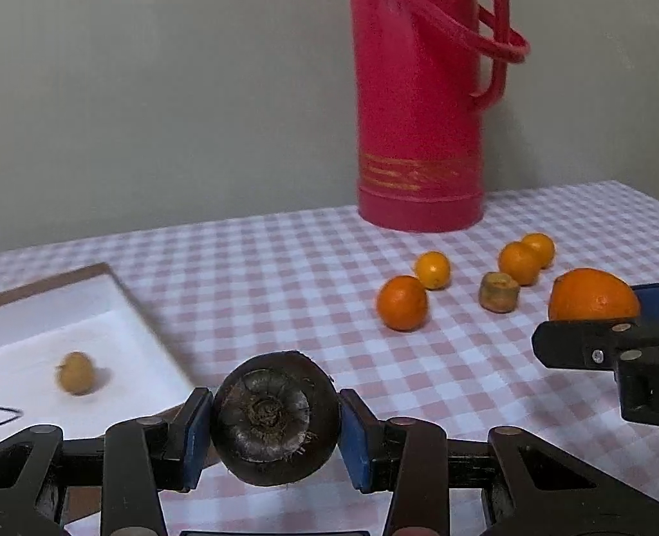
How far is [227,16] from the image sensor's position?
0.525m

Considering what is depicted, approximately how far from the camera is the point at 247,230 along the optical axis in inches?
21.67

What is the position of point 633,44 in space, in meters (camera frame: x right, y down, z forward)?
(0.532, -0.381, 0.639)

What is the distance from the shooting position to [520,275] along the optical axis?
392mm

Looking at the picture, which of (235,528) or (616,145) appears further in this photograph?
(616,145)

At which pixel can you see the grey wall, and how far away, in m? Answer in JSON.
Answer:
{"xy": [121, 84], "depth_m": 0.528}

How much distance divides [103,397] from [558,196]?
0.626 meters

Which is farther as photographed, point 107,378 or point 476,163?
point 476,163

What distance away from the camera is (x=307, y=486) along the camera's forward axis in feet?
0.719

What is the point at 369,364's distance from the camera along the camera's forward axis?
312 mm

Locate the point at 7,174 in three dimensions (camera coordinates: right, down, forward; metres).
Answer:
(-0.427, -0.131, 0.532)

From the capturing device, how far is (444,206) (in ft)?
1.676

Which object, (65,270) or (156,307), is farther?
(65,270)

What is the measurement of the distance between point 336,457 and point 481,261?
0.279 meters

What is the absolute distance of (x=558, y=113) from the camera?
661 millimetres

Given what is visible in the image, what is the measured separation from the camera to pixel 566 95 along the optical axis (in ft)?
2.135

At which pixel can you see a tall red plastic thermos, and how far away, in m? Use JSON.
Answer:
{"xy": [424, 97], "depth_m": 0.469}

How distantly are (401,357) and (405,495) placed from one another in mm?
249

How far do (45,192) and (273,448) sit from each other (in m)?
0.578
